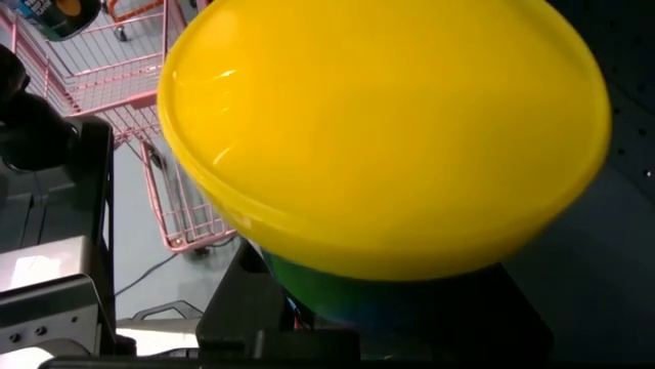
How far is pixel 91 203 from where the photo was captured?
41.7 cm

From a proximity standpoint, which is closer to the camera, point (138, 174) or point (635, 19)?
point (635, 19)

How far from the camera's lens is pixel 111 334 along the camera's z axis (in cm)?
37.2

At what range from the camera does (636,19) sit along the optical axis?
23.8cm

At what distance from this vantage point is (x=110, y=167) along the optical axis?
0.47 m

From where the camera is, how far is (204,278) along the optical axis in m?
1.19

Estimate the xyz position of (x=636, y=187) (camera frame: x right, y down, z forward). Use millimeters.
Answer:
(249, 2, 272)

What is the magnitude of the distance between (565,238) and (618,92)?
0.12 meters

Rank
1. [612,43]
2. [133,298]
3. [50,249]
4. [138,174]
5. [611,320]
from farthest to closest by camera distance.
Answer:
[138,174]
[133,298]
[50,249]
[612,43]
[611,320]

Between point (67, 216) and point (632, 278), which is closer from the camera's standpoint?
point (632, 278)

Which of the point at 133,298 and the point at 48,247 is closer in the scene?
the point at 48,247

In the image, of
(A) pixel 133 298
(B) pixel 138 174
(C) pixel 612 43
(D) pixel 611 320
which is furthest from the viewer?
(B) pixel 138 174

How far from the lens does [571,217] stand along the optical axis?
26.3cm

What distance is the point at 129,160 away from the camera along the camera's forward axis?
1490 millimetres

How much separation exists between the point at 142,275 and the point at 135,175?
17.82 inches

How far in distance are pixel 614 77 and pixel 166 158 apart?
1457 millimetres

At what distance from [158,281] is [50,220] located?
0.91 m

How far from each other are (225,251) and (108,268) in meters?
0.83

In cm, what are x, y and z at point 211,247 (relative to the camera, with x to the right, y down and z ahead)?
(-43.1, 23.4, 124.0)

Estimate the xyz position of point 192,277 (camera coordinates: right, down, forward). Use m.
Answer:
(-0.481, 0.332, 1.195)

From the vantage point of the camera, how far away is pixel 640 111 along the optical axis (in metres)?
0.25

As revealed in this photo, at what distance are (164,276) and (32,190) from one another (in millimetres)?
892

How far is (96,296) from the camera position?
0.37 m
